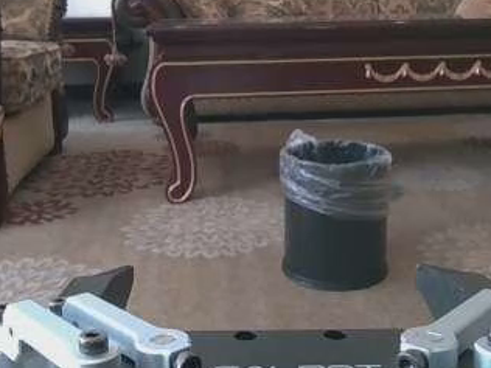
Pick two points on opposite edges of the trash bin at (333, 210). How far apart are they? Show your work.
Physical size ≈ 20.2 cm
Edge pixels: (286, 210), (387, 210)
Apparent size = 387 - 286 = 101 px
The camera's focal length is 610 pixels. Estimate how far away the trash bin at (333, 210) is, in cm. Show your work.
Distance from the camera = focal length × physical size / apparent size = 610 × 20.2 / 101 = 122.0 cm
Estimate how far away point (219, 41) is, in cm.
168.8
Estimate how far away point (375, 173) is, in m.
1.19
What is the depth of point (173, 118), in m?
1.73
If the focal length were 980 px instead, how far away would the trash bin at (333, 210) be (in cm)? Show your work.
Distance from the camera = focal length × physical size / apparent size = 980 × 20.2 / 101 = 196.0 cm
